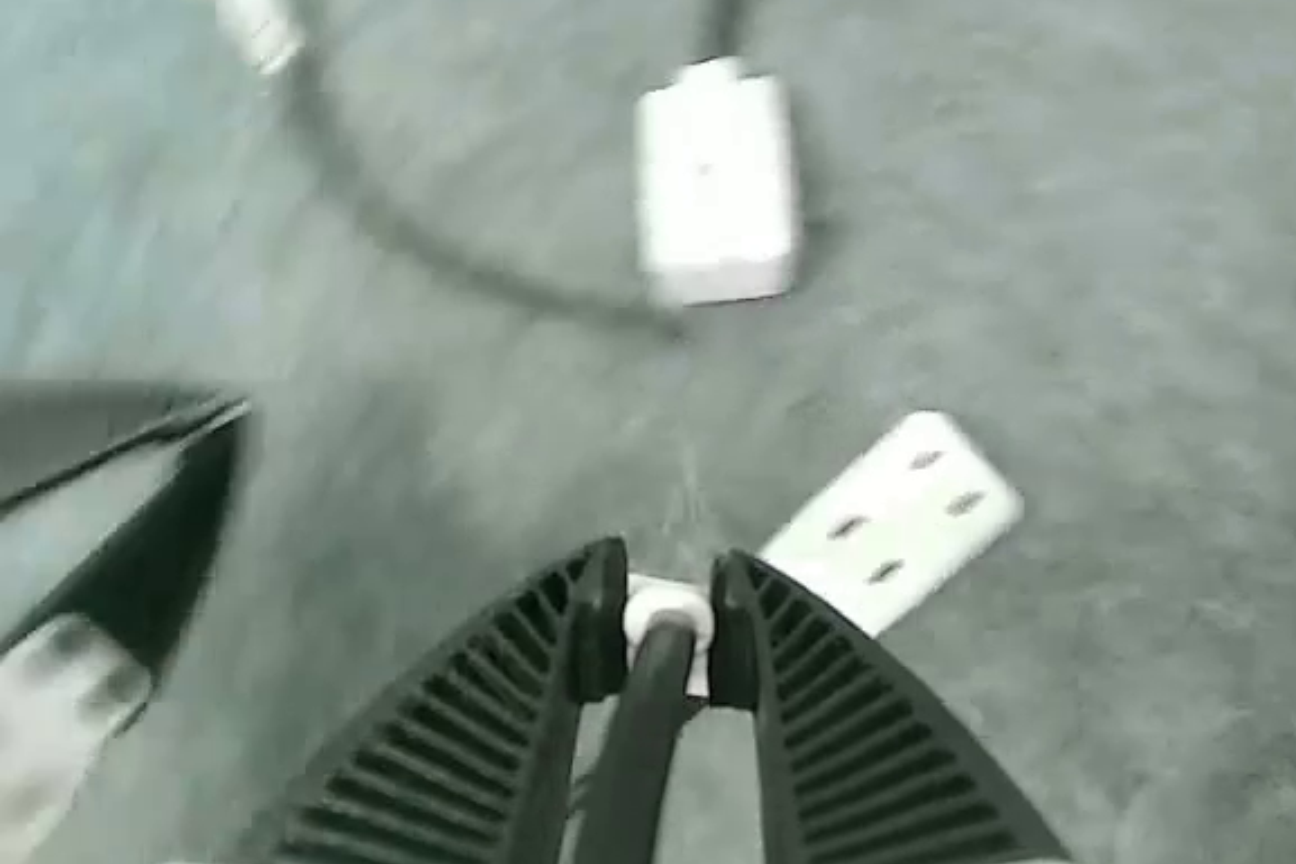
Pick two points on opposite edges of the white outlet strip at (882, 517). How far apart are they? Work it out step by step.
Physical span ≈ 3.3 cm
Edge pixels: (843, 471), (941, 585)
Span in pixels = √((941 − 843)² + (585 − 471)²) = 150 px
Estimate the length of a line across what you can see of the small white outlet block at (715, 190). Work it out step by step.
Physical span ≈ 5.5 cm
Edge pixels: (709, 62), (721, 302)
Span in pixels = √((721 − 709)² + (302 − 62)²) = 240 px
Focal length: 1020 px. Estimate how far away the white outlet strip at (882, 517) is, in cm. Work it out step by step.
Distance = focal length × physical span ÷ span in pixels = 1020 × 3.3 ÷ 150 = 22.4 cm
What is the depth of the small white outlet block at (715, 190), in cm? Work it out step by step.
Distance = focal length × physical span ÷ span in pixels = 1020 × 5.5 ÷ 240 = 23.4 cm
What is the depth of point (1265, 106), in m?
0.242
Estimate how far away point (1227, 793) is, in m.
0.212
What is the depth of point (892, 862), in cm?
8.1
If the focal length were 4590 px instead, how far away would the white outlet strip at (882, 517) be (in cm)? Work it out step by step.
Distance = focal length × physical span ÷ span in pixels = 4590 × 3.3 ÷ 150 = 101.0 cm
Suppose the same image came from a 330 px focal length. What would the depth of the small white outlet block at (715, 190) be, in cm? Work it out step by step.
Distance = focal length × physical span ÷ span in pixels = 330 × 5.5 ÷ 240 = 7.6 cm
